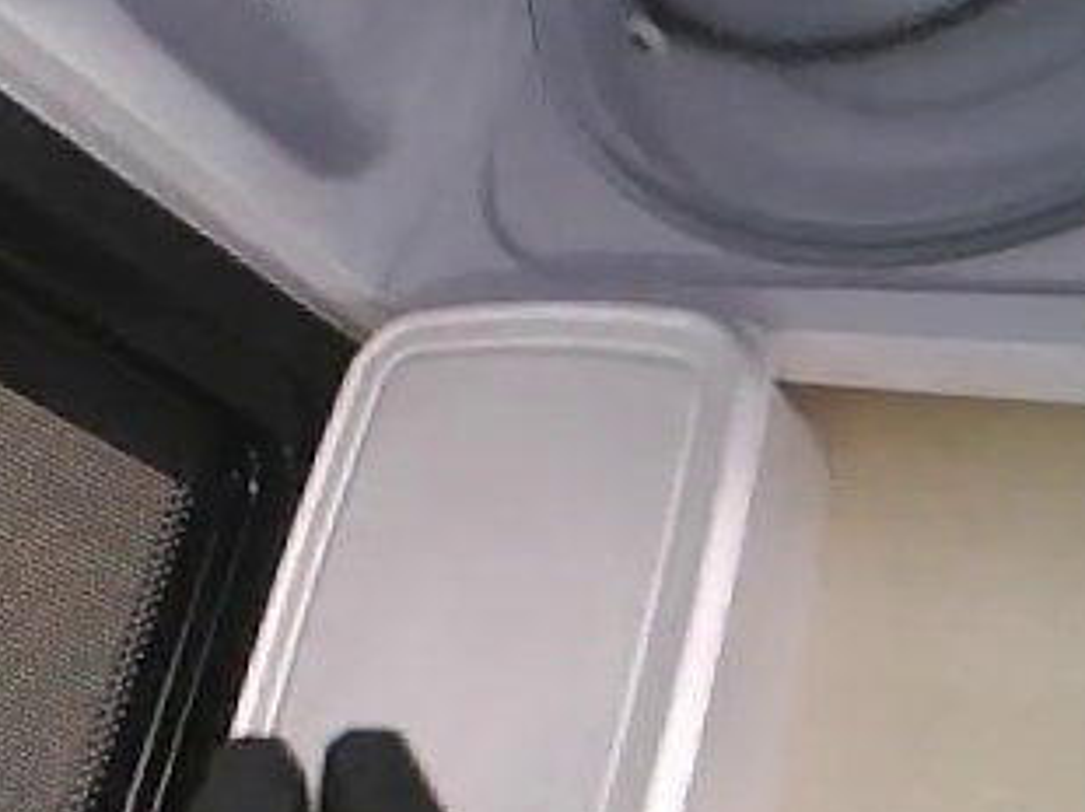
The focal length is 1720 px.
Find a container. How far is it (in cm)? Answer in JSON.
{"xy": [519, 610], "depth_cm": 44.1}
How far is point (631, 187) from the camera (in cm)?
48.3
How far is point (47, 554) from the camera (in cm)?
47.0
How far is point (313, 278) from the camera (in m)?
0.500
